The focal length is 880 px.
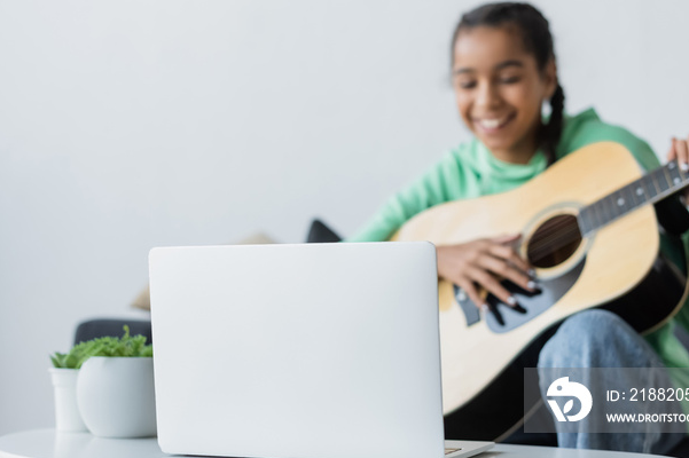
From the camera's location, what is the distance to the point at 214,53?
260 cm

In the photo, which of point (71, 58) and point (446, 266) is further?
point (71, 58)

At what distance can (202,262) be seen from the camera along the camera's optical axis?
0.81 metres

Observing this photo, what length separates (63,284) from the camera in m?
2.68

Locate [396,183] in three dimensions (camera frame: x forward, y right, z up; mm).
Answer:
(2368, 138, 121)

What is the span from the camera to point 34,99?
276 centimetres

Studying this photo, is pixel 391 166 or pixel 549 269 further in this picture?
pixel 391 166

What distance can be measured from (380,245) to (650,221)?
4.41 feet

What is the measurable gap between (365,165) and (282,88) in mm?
344

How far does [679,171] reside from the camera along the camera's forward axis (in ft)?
6.28

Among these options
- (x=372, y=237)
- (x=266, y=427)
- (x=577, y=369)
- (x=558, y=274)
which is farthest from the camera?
(x=372, y=237)

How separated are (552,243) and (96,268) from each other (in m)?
1.37

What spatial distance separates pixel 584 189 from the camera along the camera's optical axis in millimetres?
2031

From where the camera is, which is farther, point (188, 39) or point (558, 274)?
point (188, 39)

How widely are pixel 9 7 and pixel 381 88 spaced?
1266 millimetres

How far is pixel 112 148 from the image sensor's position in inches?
105

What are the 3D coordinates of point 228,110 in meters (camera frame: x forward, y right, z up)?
(2.57, -0.34, 0.35)

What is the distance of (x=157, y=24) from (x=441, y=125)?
95 centimetres

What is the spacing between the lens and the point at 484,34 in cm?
228

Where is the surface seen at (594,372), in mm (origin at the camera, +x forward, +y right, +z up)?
(1650, 467, -269)

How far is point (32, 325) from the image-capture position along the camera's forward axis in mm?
2698

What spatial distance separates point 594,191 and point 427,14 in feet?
2.33

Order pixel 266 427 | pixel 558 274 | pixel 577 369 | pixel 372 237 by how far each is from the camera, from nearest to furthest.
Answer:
pixel 266 427, pixel 577 369, pixel 558 274, pixel 372 237
